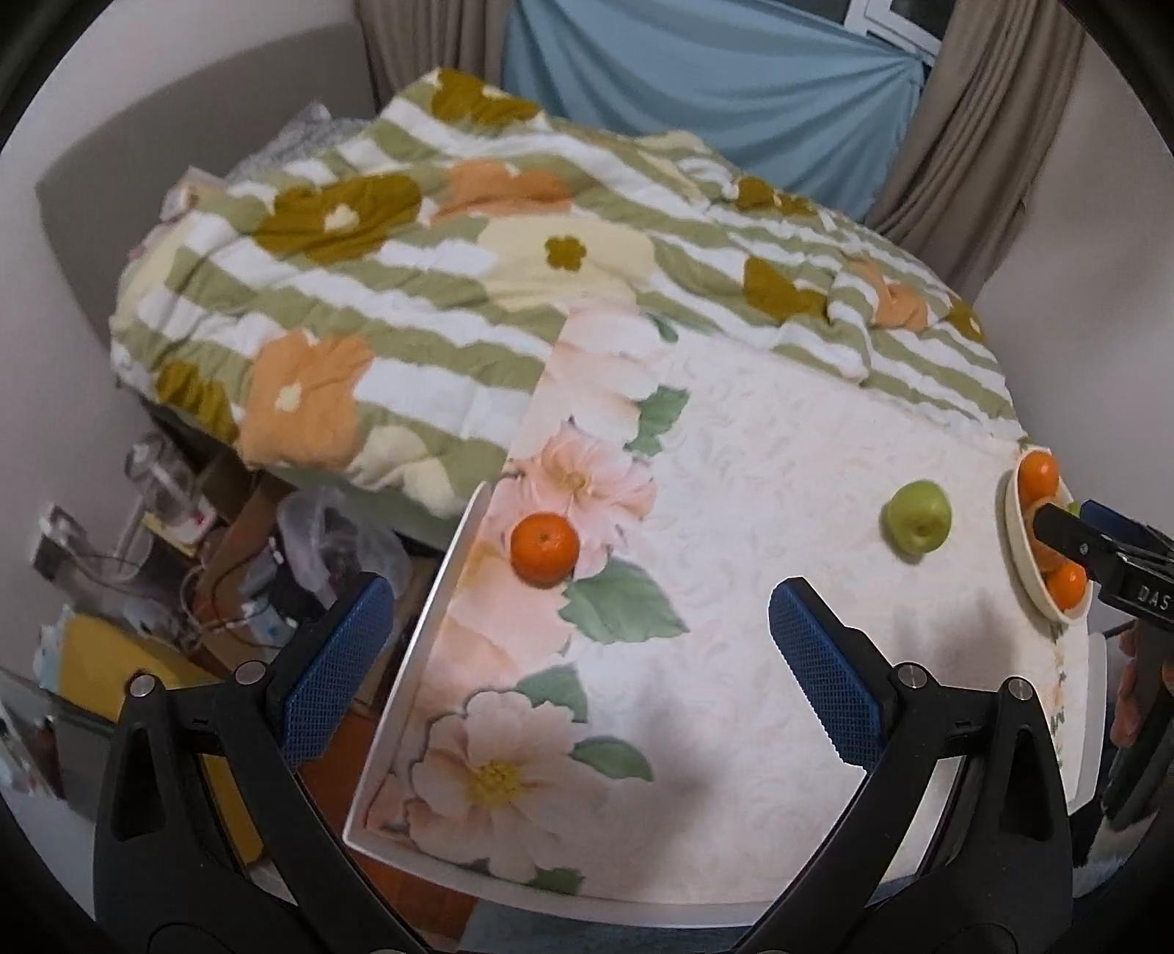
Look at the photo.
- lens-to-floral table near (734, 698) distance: 21 cm
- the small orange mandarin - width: 4 cm
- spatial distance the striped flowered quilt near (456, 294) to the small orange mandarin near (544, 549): 52 cm
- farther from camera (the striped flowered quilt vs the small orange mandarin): The striped flowered quilt
